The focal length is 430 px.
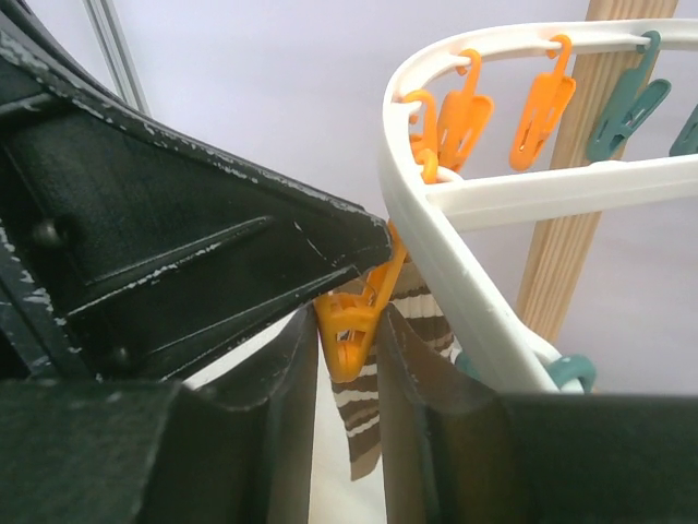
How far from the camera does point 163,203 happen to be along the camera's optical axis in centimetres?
9.4

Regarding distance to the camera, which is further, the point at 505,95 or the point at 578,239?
the point at 505,95

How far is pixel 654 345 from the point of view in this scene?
53.9 cm

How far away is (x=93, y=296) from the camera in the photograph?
0.293 ft

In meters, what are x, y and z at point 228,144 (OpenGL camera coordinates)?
(-0.202, 0.203, -0.702)

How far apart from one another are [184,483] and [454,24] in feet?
1.670

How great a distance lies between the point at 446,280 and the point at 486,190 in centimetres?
3.5

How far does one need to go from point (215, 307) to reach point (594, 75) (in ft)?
0.912

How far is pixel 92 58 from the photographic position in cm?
67.2

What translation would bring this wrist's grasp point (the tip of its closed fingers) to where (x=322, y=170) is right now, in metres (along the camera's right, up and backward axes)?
(-0.041, 0.163, -0.491)

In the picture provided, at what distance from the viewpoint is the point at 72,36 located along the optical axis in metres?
0.639

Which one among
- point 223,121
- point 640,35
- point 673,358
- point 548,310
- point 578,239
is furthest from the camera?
point 223,121

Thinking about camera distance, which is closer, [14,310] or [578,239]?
[14,310]

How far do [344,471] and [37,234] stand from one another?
1.694 feet

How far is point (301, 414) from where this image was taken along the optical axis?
0.311 ft

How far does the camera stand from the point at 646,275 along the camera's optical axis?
49.7 cm

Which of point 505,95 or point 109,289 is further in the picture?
point 505,95

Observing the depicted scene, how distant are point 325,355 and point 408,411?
7.2 cm

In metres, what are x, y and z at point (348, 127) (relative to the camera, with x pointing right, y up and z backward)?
(-0.003, 0.190, -0.576)

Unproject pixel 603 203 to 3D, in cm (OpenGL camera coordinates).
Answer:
(7.7, 1.9, -12.8)

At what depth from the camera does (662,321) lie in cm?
51.8

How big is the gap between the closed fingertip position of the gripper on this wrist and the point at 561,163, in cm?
24.3

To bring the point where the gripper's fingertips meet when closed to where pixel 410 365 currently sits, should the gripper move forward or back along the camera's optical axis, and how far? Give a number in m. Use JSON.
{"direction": "back", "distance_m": 0.058}

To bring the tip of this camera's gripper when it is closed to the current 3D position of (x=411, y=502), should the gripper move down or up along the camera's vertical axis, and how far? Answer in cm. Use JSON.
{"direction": "down", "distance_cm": 2.2}

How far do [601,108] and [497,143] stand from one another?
22.1cm

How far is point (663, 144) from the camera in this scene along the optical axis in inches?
16.36

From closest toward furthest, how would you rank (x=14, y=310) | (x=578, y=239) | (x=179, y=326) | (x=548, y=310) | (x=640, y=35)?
(x=14, y=310) → (x=179, y=326) → (x=640, y=35) → (x=578, y=239) → (x=548, y=310)
